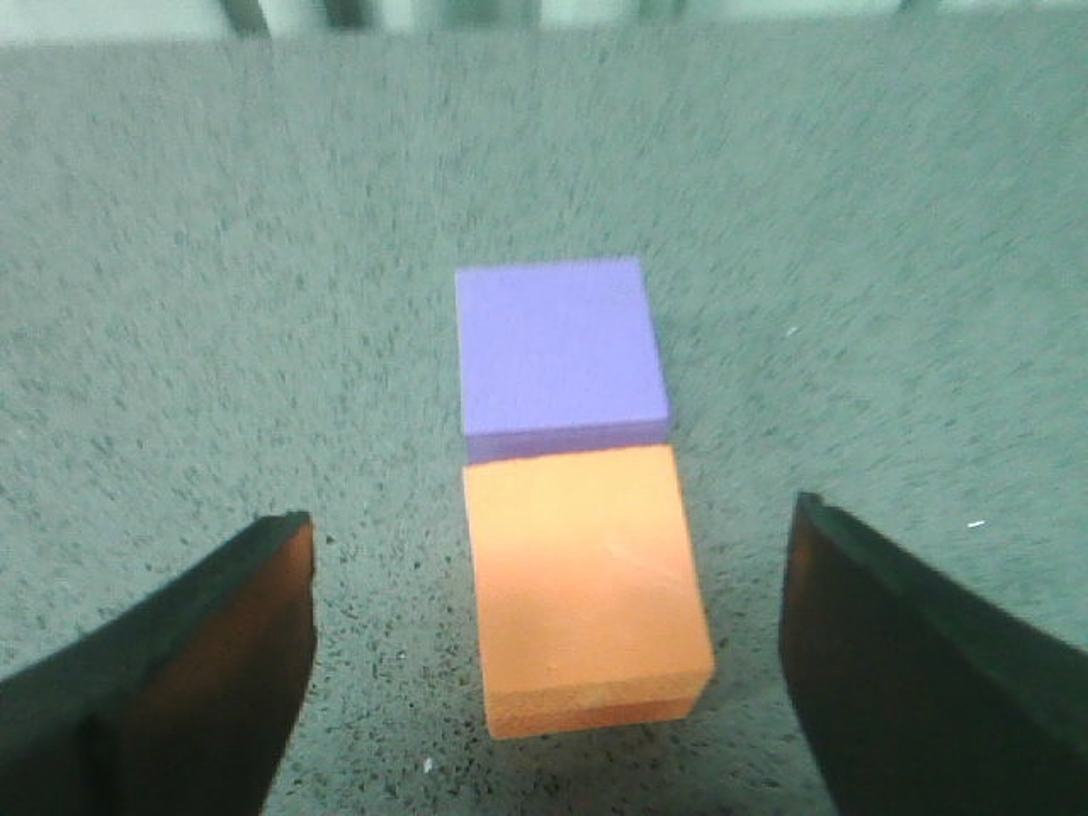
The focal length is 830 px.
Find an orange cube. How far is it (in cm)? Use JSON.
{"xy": [595, 636], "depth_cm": 20.7}
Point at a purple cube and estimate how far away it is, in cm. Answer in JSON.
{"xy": [561, 366], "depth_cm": 25.0}
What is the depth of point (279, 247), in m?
0.356
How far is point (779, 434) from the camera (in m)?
0.306
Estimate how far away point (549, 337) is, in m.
0.256
